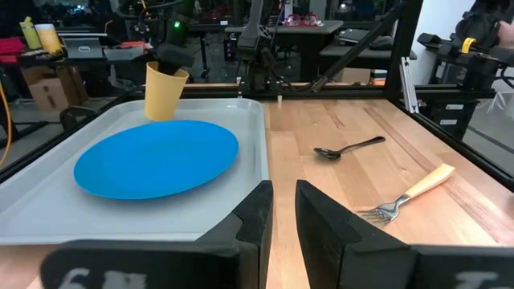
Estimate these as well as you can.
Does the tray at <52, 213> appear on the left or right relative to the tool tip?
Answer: Left.
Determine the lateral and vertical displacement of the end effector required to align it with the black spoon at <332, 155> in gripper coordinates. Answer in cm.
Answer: 11.1 centimeters right and 10.6 centimeters down.
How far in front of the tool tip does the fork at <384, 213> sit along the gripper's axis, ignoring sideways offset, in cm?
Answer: ~17.7 centimeters.
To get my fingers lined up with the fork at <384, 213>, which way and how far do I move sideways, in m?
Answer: 0.144 meters right.
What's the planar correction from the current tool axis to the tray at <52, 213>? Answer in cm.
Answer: 26.9 centimeters left and 13.3 centimeters down.
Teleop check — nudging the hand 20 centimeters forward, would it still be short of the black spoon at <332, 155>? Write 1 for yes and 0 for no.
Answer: 1
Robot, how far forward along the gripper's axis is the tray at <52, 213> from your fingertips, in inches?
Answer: ~6.9 inches.
